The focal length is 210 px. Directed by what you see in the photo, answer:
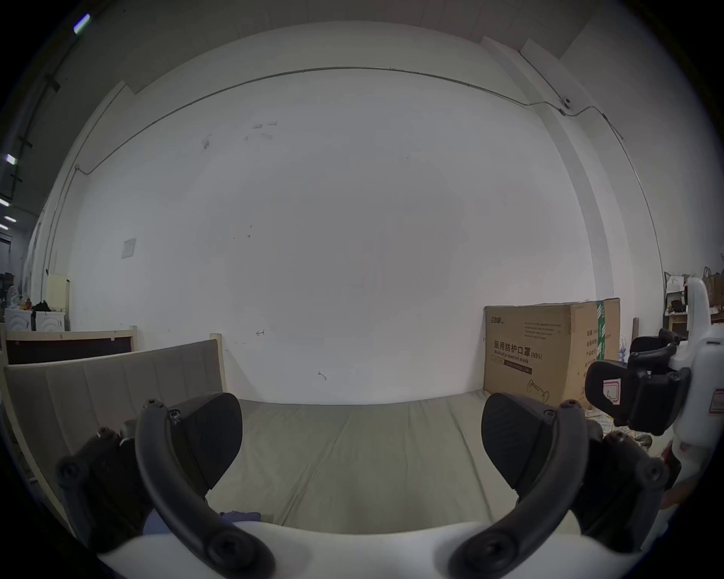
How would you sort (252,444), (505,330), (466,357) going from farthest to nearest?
(466,357) > (505,330) > (252,444)

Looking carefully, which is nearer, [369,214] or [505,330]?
[505,330]

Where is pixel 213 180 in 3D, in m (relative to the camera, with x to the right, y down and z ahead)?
(-1.025, -0.758, 1.118)

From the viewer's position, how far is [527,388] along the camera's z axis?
0.693 meters

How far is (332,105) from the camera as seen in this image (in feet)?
3.917

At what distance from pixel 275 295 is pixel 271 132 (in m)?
1.164

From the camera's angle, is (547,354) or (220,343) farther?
(220,343)

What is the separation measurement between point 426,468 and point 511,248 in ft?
4.161

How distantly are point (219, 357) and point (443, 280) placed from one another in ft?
4.270

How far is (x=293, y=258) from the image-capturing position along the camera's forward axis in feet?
3.573

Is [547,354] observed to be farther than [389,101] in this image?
No

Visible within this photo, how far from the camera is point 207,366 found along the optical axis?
857mm

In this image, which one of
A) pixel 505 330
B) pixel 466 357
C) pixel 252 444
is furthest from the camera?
pixel 466 357

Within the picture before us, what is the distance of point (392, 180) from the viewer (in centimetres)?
113.9

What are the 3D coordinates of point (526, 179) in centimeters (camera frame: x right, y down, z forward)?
(123.6, -83.8, 115.5)

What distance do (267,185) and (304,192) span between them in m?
0.251

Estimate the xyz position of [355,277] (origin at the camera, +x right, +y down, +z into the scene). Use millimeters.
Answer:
(-34, -67, 1090)

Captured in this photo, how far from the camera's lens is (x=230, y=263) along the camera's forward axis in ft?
3.523

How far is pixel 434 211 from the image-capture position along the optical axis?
44.46 inches

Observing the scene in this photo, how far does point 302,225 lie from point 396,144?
0.802 m

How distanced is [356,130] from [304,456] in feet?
5.717

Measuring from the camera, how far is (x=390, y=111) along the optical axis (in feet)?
3.896

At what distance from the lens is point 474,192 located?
1.143 metres
